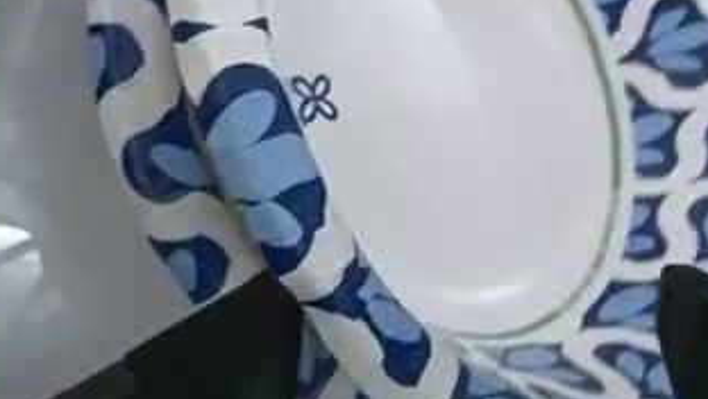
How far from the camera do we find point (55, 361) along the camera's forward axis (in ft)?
0.467

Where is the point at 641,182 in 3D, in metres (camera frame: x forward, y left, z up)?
(0.212, -0.085, 0.005)

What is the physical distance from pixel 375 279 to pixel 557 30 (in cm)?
13.2

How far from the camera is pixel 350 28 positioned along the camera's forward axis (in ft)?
0.579

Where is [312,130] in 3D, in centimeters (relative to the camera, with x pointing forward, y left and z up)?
(16.3, 0.9, 1.5)

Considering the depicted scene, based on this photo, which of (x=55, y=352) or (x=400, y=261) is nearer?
(x=55, y=352)

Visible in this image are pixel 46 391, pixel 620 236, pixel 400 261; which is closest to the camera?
pixel 46 391

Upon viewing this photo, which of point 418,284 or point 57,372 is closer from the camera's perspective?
point 57,372

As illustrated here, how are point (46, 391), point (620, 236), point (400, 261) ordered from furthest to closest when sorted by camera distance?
point (620, 236)
point (400, 261)
point (46, 391)

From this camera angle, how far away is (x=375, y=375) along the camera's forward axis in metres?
0.109

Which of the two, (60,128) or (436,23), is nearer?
(60,128)

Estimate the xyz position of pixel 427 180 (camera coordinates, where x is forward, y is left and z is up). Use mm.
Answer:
(182, -19, 5)

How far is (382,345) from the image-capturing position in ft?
0.355

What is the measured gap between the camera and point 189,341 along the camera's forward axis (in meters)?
0.082

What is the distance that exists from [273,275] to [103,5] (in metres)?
0.047

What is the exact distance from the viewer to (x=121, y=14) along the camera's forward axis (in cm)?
10.9

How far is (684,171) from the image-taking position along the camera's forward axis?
0.210m

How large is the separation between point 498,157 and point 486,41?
0.033 m

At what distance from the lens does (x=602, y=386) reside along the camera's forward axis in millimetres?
156

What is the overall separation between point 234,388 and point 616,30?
181 mm

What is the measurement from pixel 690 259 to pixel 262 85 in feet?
0.480

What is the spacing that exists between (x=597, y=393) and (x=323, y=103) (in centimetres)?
8.7

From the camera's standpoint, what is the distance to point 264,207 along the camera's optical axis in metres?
0.101
